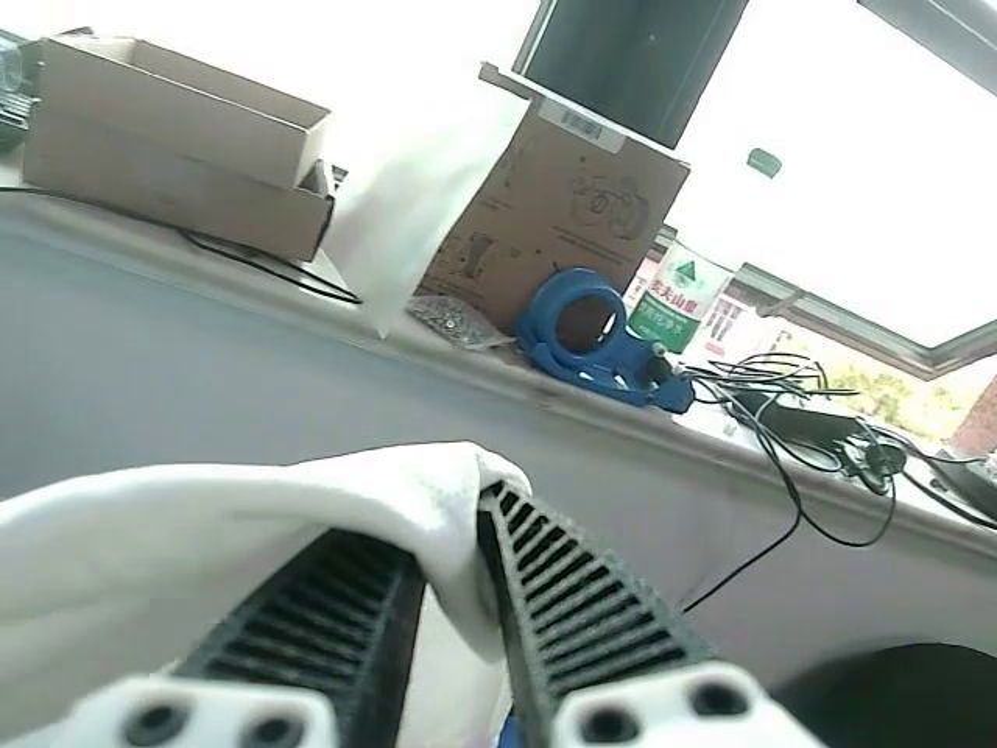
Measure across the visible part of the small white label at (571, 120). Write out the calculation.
Physical size: about 8.7 cm
Endpoints: (541, 105), (621, 145)
Apparent size = sqrt((621 - 541)^2 + (145 - 105)^2) = 89 px
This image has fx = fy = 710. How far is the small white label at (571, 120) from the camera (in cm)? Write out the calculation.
Distance = focal length * physical size / apparent size = 710 * 8.7 / 89 = 69.4 cm
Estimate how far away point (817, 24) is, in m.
0.896
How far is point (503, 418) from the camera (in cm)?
63.9
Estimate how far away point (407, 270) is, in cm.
58.1
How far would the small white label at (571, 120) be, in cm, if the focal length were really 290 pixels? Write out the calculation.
Distance = focal length * physical size / apparent size = 290 * 8.7 / 89 = 28.3 cm
